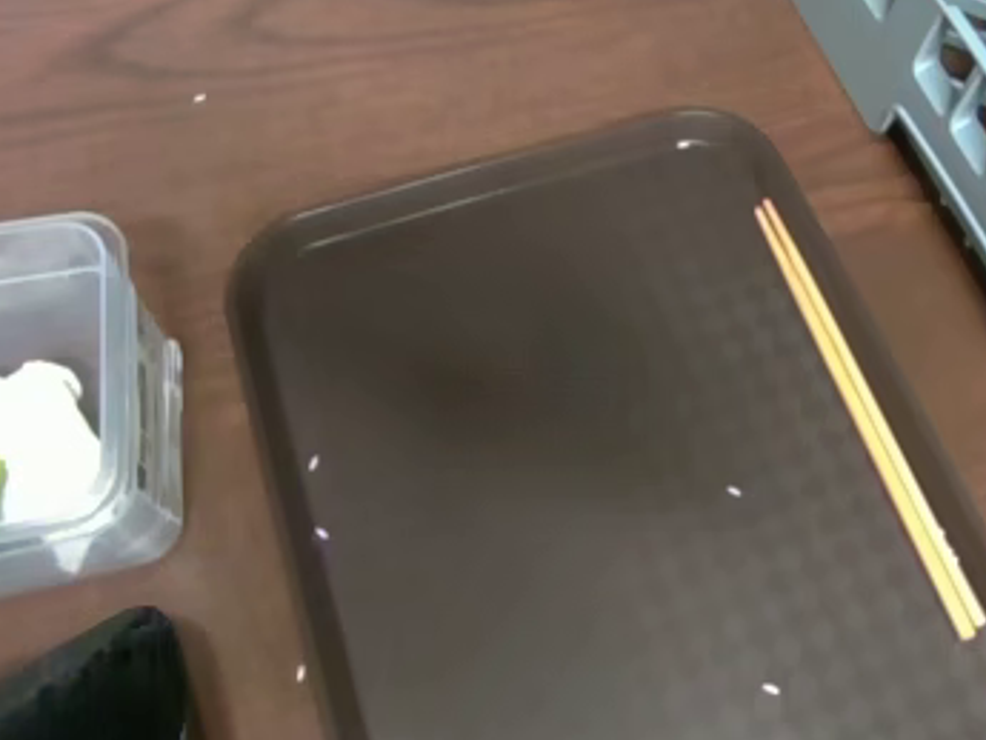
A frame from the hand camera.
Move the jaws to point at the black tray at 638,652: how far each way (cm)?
Right: 0.6 centimetres, then down: 23.5 centimetres.

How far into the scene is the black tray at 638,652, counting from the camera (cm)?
40.4 centimetres.

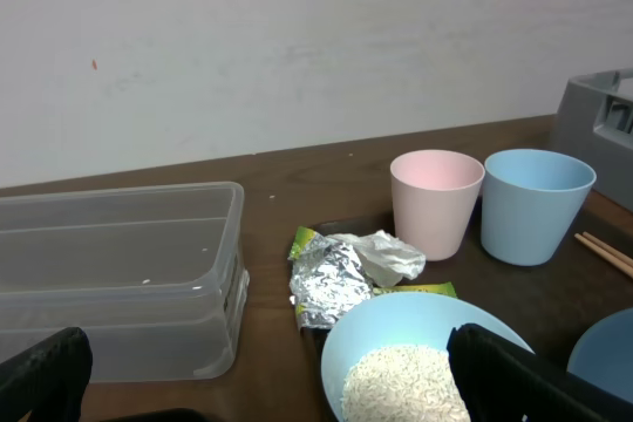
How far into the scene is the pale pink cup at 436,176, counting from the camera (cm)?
35.6 centimetres.

